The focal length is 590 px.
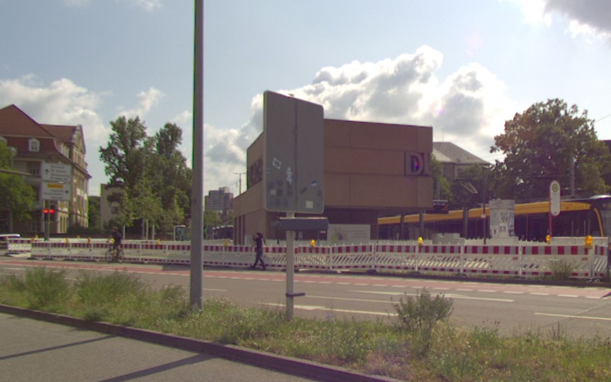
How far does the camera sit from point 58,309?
10.9 meters

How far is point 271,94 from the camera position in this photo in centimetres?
825

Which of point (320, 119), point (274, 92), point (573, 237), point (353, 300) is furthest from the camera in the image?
point (573, 237)

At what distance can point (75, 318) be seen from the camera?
990 cm

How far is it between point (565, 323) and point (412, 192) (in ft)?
78.7

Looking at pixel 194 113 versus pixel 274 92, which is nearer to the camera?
pixel 274 92

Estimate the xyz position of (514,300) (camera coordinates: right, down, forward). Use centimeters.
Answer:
(465, 237, 1254)

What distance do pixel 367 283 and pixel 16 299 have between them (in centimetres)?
936

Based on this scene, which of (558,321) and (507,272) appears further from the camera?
(507,272)

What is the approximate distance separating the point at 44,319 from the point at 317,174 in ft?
18.1

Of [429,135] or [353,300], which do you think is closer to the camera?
[353,300]

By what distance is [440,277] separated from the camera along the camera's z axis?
63.0ft

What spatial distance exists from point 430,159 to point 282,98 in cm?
2675

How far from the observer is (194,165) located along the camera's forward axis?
33.0 feet

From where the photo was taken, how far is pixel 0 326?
10284mm

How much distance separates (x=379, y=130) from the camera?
33.0m

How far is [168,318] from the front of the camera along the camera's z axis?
31.8ft

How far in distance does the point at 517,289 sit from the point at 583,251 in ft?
9.09

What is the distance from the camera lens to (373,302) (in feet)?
43.0

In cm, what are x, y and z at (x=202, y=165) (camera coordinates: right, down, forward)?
(-167, -41, 1015)

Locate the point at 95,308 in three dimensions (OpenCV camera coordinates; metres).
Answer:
(-3.28, 1.80, 9.75)

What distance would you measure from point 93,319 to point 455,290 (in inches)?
367

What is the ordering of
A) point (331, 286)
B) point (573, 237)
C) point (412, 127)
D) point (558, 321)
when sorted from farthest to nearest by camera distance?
point (412, 127), point (573, 237), point (331, 286), point (558, 321)
